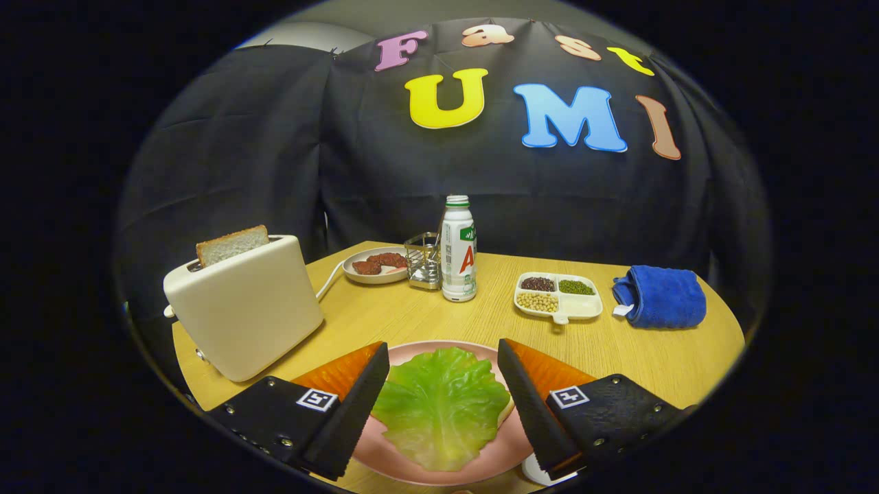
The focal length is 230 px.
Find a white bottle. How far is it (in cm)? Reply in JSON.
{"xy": [459, 230], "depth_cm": 35.0}
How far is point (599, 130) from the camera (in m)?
0.475
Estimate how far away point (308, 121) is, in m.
0.681
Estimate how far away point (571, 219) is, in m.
0.608
